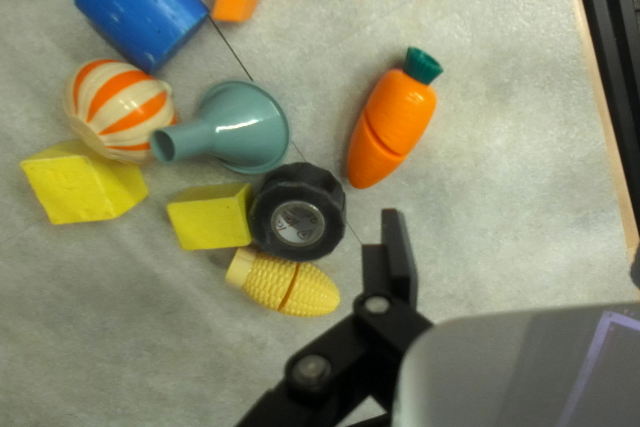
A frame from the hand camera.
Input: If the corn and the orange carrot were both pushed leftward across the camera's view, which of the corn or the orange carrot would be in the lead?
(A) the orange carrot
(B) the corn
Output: (B)
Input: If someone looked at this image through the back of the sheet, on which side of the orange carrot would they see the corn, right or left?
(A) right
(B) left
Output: (A)
